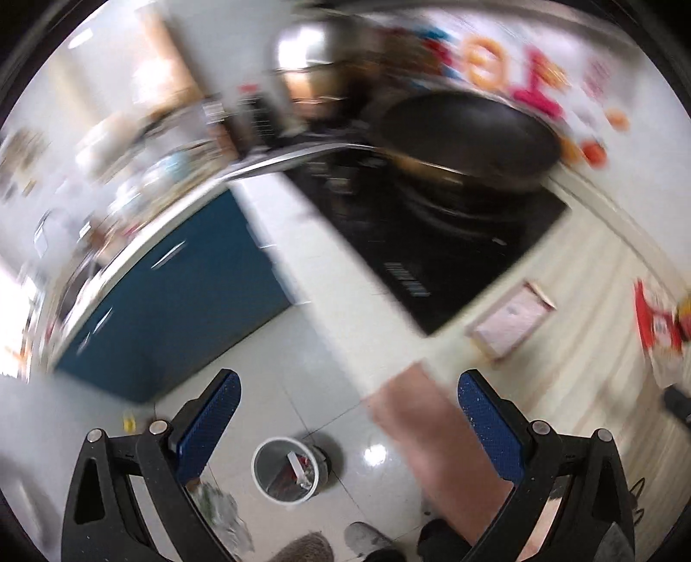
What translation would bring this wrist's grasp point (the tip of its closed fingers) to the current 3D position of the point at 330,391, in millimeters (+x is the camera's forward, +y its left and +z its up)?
(922, 72, -375)

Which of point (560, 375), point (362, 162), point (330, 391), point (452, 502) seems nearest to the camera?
point (452, 502)

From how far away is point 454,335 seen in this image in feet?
0.978

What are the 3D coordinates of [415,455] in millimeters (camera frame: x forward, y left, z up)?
(245, -75, -179)

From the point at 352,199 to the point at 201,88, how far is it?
1.912ft

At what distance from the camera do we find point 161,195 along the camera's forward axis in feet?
2.124

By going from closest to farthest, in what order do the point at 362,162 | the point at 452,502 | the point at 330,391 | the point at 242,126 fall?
the point at 452,502 → the point at 362,162 → the point at 242,126 → the point at 330,391

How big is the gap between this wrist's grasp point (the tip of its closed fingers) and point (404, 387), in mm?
179

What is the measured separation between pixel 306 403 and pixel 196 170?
0.980 meters

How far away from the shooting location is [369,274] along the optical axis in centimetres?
37.2

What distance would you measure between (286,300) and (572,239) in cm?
115.7

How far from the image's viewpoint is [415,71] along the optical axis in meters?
0.520

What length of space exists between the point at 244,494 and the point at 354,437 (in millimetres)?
594

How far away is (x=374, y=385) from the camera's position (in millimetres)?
292

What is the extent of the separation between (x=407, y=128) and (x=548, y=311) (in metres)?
0.359

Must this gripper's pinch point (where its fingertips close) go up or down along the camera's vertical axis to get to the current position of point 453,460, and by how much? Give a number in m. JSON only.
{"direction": "down", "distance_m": 0.144}

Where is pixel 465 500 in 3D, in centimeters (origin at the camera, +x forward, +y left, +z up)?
(19.5, -12.6, -22.0)

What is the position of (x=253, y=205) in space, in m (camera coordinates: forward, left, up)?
(0.542, 0.212, 0.196)

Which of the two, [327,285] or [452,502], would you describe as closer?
[452,502]

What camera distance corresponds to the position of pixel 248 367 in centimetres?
118.5

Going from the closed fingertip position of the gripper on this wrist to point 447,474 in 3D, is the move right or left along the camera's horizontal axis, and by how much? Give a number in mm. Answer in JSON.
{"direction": "right", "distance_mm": 106}

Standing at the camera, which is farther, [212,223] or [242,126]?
[212,223]

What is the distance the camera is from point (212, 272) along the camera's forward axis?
88.3 cm

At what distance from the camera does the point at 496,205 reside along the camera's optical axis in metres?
0.338

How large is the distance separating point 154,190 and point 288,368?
912 mm

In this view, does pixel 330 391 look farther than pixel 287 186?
Yes

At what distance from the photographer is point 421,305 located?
1.075ft
